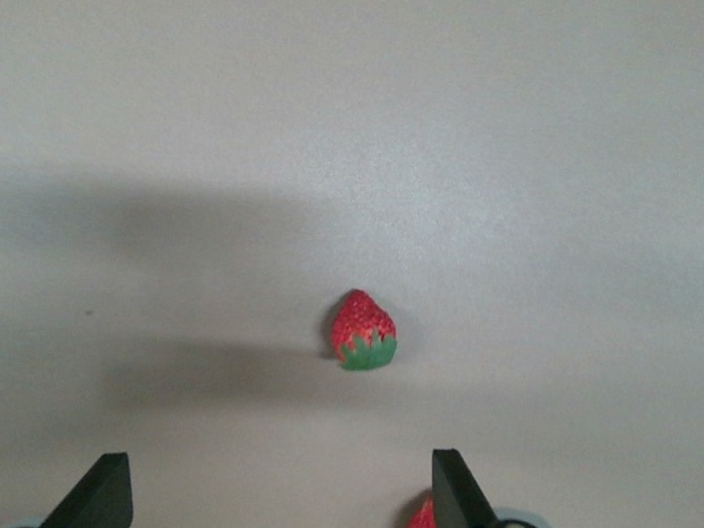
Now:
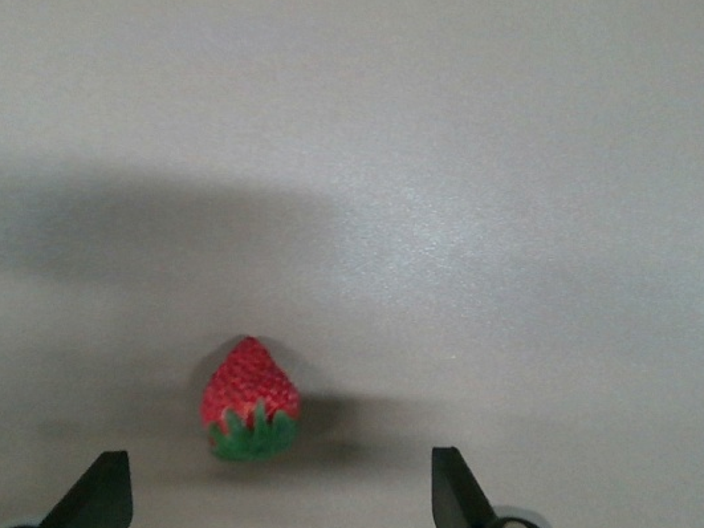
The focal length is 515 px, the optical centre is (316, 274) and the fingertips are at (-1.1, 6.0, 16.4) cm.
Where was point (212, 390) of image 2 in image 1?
[340, 324]
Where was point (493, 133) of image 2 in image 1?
[518, 135]
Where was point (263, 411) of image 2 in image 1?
[377, 335]
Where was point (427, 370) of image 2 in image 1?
[482, 311]
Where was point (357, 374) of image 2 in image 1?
[433, 314]
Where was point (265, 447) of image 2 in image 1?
[379, 359]
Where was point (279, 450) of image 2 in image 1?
[387, 361]
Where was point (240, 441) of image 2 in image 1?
[363, 355]
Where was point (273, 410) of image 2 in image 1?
[383, 334]
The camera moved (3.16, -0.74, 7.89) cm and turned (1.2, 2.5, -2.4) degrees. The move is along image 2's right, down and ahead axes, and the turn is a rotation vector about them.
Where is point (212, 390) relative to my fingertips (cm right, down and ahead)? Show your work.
Match in image 1: (340, 324)
Lens distortion: small
Corrected for the turn = (340, 324) rotated by (-1.2, -2.5, 2.4) degrees = (315, 335)
Disparity in x = 315 - 212 = 103 px
Pixels from centre = 315 - 316 = -1 px
Depth = (focal length × move right - pixels from centre × move ahead) / disparity = (515 × 3.16 - (-1) × 7.89) / 103 = (1627.4 - (-7.89)) / 103 = 1635.29 / 103 = 15.9 cm
Right of the camera = (x - centre x) × depth / focal length = (212 - 316) × 15.9 / 515 = -3.2 cm
Down from the camera = (y - centre y) × depth / focal length = (390 - 274) × 15.9 / 515 = 3.6 cm
From the fingertips = (right, down, depth) - fingertips = (-3.2, 3.6, 15.9) - (-1.1, 6.0, 16.4) = (-2.1, -2.4, -0.5) cm
If I closed now, would that point be between the fingertips? no
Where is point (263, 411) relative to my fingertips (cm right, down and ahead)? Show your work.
Match in image 1: (377, 335)
Lens distortion: small
Corrected for the turn = (377, 335) rotated by (-1.2, -2.5, 2.4) degrees = (352, 348)
Disparity in x = 352 - 263 = 89 px
Pixels from centre = 352 - 316 = 36 px
Depth = (focal length × move right - pixels from centre × move ahead) / disparity = (515 × 3.16 - 36 × 7.89) / 89 = (1627.4 - 284.04) / 89 = 1343.36 / 89 = 15.1 cm
Right of the camera = (x - centre x) × depth / focal length = (263 - 316) × 15.1 / 515 = -1.6 cm
Down from the camera = (y - centre y) × depth / focal length = (411 - 274) × 15.1 / 515 = 4.0 cm
From the fingertips = (right, down, depth) - fingertips = (-1.6, 4.0, 15.1) - (-1.1, 6.0, 16.4) = (-0.5, -2.0, -1.3) cm
If I closed now, would that point be between the fingertips? no
